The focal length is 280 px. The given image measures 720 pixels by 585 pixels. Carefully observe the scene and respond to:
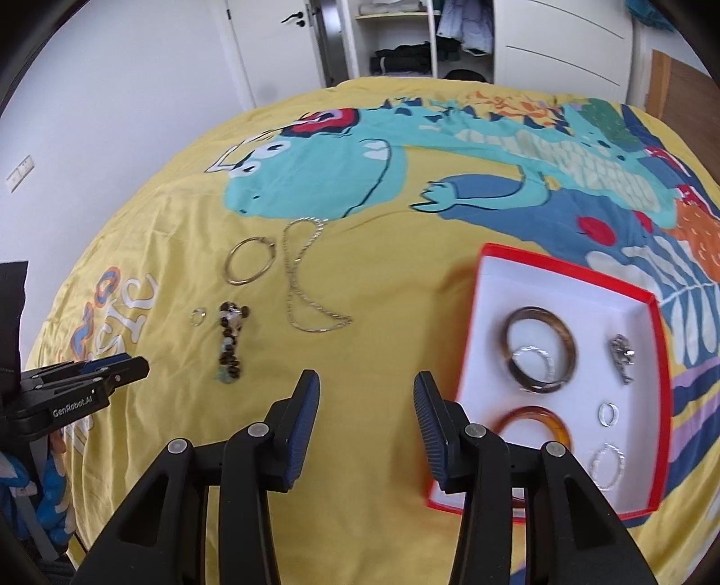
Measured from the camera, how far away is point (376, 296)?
249 mm

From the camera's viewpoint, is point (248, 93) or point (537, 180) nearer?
point (537, 180)

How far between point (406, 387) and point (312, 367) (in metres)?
0.078

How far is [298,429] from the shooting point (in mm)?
76

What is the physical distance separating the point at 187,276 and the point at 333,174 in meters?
0.253

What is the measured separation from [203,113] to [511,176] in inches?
82.75

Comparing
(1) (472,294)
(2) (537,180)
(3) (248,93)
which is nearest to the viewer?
(1) (472,294)

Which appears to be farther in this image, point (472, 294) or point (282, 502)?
point (472, 294)

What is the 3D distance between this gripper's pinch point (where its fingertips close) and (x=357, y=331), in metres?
0.105

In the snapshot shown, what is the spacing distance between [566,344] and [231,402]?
295 millimetres

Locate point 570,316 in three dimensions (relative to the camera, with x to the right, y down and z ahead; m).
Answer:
(0.189, 0.009, 0.206)

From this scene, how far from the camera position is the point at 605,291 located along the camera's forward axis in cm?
19.2

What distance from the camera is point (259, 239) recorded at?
0.320 meters

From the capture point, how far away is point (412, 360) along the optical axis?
21.2 centimetres

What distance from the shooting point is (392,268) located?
0.862 ft

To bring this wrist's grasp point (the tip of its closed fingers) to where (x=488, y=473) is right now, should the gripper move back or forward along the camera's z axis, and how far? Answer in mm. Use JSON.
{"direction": "back", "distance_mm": 72}

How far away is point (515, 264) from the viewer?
0.218 metres

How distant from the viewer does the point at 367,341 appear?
0.744 ft

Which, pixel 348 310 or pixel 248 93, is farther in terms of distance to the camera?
pixel 248 93

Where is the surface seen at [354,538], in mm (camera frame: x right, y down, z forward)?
(-8, 159, 142)

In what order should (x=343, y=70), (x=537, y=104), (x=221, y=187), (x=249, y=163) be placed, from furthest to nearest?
(x=343, y=70), (x=537, y=104), (x=249, y=163), (x=221, y=187)

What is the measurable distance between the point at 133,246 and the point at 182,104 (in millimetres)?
1672

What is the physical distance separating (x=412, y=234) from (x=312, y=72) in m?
1.663

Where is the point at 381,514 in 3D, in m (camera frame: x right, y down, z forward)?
(0.010, 0.141, 0.151)

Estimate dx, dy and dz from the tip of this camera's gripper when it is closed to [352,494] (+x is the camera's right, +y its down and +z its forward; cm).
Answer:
(-1.1, 9.4, 3.2)

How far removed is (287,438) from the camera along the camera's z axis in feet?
0.232

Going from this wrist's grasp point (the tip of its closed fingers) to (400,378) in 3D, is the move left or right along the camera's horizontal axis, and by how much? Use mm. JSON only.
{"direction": "right", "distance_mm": 25}
